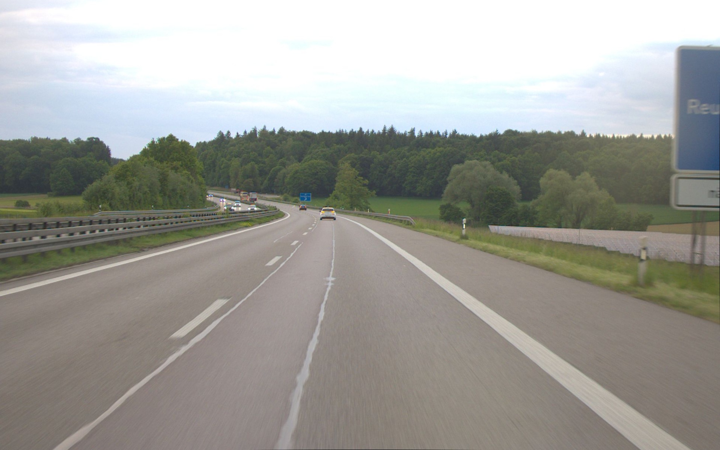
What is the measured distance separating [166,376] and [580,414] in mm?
3900

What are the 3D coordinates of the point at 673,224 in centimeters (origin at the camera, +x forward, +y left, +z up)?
(2566, -631, -7)

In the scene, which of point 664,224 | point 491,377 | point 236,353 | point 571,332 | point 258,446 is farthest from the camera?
point 664,224

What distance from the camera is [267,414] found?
30.6 feet

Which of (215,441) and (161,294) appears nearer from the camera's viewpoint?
(215,441)

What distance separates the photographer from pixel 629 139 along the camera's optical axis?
84.9ft

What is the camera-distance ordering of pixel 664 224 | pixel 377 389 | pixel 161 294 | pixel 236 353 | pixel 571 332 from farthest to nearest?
pixel 664 224 → pixel 161 294 → pixel 571 332 → pixel 236 353 → pixel 377 389

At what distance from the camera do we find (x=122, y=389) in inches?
415

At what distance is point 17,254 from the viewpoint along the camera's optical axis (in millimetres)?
27235

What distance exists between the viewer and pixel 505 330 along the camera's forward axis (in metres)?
15.7

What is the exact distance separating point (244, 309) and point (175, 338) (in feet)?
13.9

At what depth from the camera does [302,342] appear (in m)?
14.2

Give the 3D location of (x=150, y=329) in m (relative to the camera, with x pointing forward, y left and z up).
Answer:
(15.61, 2.52, -1.31)

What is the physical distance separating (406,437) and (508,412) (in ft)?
4.43

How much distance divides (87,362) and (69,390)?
191 centimetres

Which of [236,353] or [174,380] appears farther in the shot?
[236,353]

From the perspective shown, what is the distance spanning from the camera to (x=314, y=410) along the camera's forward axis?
9.53 meters

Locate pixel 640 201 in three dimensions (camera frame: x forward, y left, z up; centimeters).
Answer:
(2592, -570, 37)

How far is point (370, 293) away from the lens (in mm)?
21827

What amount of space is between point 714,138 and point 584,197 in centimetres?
281

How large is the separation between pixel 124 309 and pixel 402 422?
10.1 meters

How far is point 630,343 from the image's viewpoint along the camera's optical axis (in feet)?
46.8
